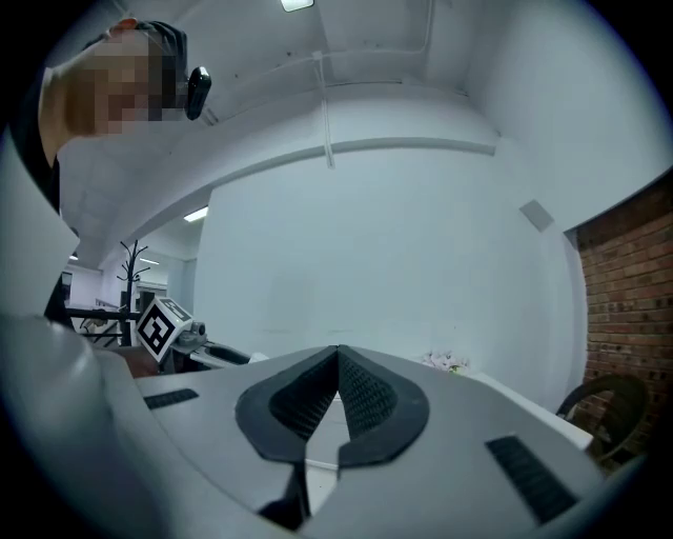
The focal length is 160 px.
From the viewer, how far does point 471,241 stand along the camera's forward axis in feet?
2.225

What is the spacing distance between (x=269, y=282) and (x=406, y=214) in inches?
31.68

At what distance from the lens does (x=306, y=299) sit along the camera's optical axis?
75.7cm

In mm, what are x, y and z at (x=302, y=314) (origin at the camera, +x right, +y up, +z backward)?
(-171, -225, -747)

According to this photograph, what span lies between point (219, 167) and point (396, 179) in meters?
1.436

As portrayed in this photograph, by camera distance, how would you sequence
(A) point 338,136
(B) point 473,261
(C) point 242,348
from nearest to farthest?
(B) point 473,261, (C) point 242,348, (A) point 338,136

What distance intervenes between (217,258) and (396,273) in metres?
1.093

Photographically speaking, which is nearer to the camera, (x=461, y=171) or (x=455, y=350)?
(x=455, y=350)

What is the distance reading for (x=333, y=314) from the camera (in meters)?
0.723

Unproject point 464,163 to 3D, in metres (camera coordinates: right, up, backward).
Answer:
(0.840, 0.692, -0.767)

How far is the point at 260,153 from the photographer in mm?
982

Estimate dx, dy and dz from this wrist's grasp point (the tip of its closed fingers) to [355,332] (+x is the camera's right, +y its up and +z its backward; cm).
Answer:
(9.2, -23.9, -58.5)

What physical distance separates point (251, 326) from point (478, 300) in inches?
46.59

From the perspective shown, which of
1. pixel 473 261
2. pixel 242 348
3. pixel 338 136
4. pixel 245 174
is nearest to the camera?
pixel 473 261

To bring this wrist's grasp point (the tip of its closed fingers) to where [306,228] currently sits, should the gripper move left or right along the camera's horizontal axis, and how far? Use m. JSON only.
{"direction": "left", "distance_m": 0.159}

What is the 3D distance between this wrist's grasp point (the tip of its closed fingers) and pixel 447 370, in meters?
0.627

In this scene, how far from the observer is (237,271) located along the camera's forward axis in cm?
85.5

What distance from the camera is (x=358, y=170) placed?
0.861 metres

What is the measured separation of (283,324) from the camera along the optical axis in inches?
29.58

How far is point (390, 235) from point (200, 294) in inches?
49.29

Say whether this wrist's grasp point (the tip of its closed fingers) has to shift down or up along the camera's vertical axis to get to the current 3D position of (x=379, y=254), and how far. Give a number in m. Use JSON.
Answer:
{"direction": "up", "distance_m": 0.120}

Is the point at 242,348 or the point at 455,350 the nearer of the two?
the point at 455,350

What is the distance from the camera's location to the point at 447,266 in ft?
2.228

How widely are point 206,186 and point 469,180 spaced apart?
1.972 m

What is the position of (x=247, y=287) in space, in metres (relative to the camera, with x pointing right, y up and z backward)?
(-0.506, -0.112, -0.822)

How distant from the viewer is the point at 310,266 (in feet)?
2.575

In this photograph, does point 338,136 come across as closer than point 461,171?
No
